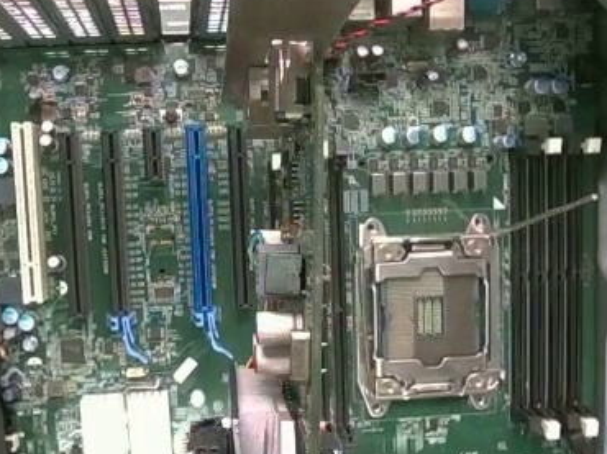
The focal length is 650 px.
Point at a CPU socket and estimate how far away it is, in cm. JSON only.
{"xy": [429, 290], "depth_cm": 32.6}
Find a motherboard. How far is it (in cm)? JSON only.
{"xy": [155, 233], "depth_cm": 31.8}
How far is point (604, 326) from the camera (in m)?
0.332
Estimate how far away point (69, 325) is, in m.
0.319
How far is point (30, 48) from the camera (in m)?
0.308
